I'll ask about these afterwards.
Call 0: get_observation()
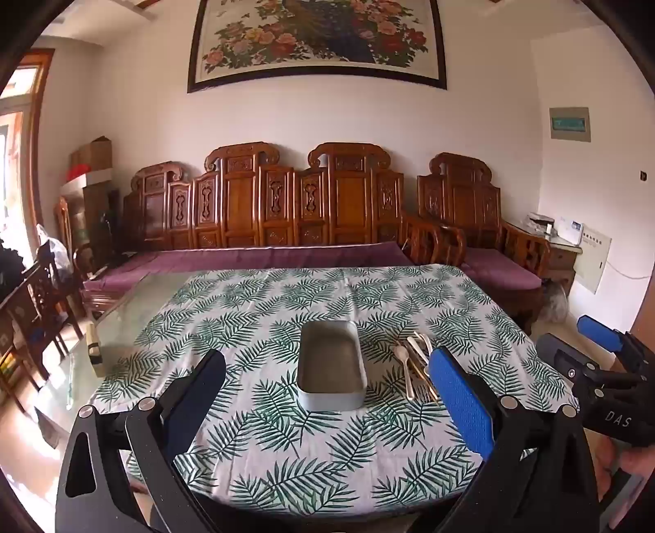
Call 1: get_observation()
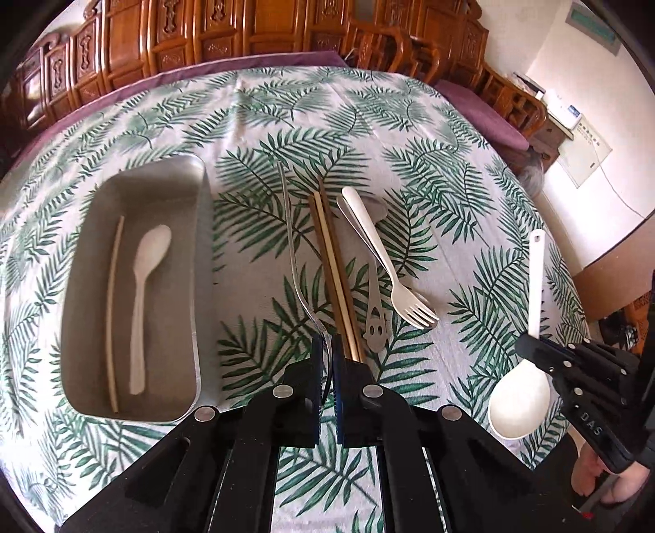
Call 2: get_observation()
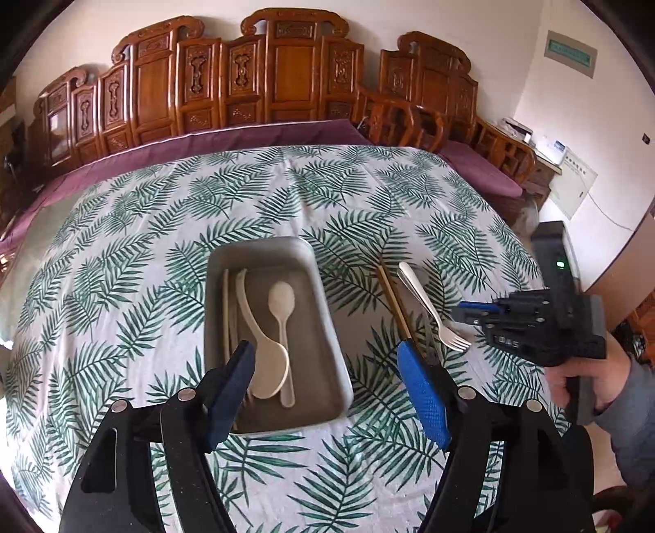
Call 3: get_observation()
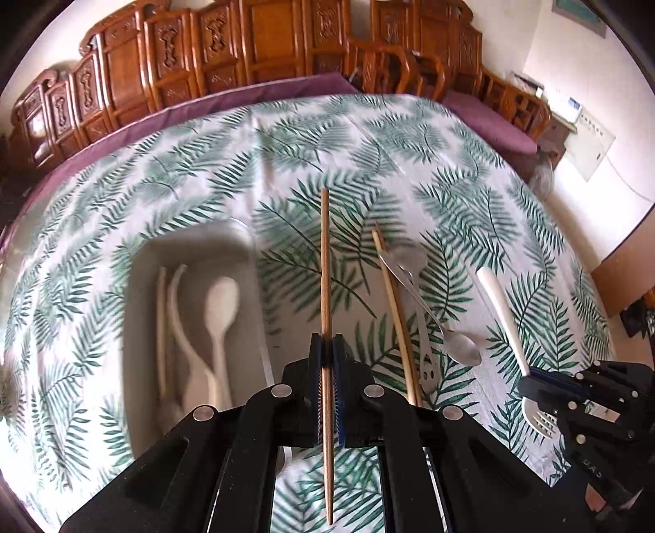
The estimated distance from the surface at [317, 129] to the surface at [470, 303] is 367 mm.
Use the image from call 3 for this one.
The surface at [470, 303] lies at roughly 234 mm from the camera.
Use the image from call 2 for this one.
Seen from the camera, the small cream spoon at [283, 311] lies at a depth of 278 mm.
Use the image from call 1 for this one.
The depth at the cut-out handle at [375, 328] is 194 mm.
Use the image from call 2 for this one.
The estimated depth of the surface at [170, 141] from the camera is 862 mm.
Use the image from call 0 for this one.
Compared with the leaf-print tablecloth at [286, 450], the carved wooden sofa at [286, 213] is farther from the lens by 1193 mm.
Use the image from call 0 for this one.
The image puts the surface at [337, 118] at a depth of 1373 mm.
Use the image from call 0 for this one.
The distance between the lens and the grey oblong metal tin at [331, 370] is 499 mm.
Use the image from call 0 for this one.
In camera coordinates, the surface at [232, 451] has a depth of 315 mm.
